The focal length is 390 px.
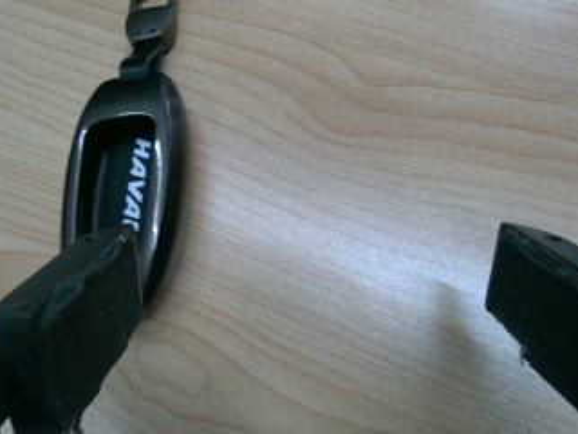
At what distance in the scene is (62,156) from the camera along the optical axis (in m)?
0.15

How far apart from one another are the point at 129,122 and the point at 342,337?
0.10m

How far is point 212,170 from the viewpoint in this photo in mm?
144

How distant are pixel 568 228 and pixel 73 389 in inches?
5.39

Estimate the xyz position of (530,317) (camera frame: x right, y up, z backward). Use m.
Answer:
(0.048, -0.020, -0.079)

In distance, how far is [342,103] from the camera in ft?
0.49

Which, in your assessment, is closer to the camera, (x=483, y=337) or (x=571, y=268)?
(x=571, y=268)

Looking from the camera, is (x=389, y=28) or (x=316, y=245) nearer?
(x=316, y=245)

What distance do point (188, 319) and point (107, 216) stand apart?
0.145 feet

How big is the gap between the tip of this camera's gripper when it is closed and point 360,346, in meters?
0.04

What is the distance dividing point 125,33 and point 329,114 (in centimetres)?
10.6

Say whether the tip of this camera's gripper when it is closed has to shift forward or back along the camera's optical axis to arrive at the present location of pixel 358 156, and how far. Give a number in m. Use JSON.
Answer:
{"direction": "forward", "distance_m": 0.027}

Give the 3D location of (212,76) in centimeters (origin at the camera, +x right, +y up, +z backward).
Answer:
(-3.2, 5.8, -16.1)

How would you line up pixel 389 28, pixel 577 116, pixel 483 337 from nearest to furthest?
pixel 483 337, pixel 577 116, pixel 389 28

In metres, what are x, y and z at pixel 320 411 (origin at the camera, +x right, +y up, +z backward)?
(0.009, -0.054, -0.110)

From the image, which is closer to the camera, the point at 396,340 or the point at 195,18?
the point at 396,340

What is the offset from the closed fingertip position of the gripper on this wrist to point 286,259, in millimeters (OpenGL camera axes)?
(-7, -7, -15)

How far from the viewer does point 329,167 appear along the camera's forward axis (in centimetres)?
13.9

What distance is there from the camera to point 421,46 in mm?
155

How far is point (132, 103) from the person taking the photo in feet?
0.45

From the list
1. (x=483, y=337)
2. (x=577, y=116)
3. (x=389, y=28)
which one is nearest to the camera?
(x=483, y=337)

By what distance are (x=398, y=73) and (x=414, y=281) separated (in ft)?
0.27

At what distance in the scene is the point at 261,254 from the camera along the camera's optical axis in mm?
129

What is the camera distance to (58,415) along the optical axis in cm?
6.0

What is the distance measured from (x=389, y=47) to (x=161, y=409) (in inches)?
5.99

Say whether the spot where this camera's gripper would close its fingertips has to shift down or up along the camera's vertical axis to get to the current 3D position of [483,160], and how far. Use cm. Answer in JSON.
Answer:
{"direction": "up", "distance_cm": 2.6}

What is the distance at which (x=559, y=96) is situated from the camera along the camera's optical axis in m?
0.14
